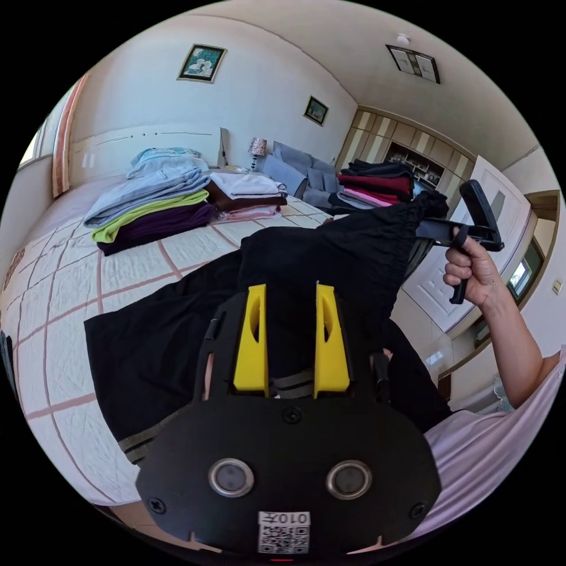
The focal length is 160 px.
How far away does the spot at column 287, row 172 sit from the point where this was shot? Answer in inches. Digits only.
90.3

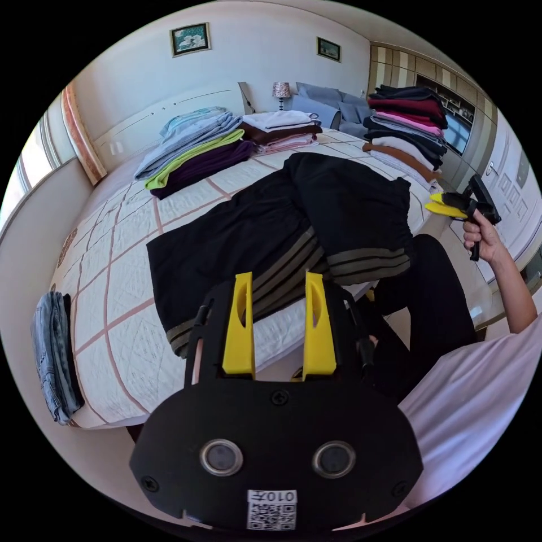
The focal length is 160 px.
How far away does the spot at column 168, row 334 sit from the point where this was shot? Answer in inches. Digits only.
9.0

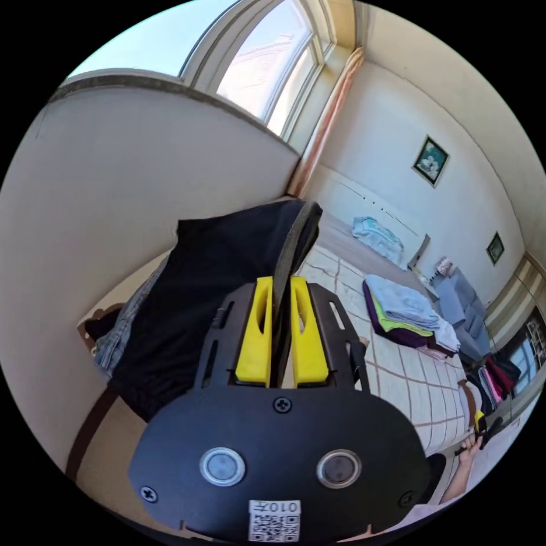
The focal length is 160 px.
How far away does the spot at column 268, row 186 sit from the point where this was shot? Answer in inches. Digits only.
61.9

